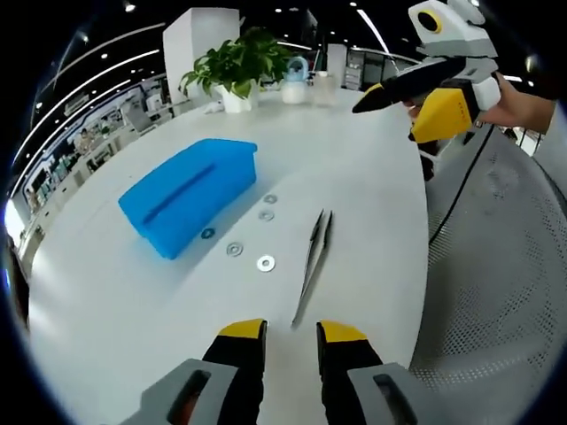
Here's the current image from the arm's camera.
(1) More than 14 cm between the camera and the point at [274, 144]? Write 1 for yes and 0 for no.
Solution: 1
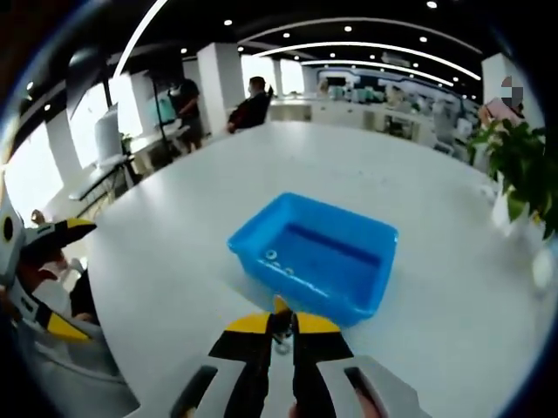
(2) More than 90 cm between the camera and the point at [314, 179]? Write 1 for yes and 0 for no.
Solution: 0
